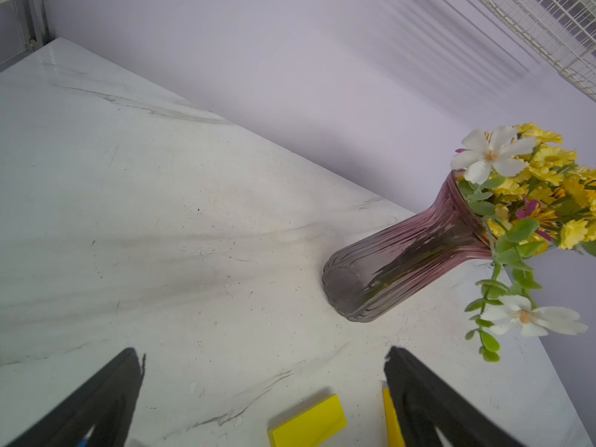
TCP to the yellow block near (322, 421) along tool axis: 94 mm.
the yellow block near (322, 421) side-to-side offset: Right: 61 mm.
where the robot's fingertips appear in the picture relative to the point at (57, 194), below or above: Below.
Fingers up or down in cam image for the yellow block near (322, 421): Down.
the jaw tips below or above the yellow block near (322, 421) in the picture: Above.
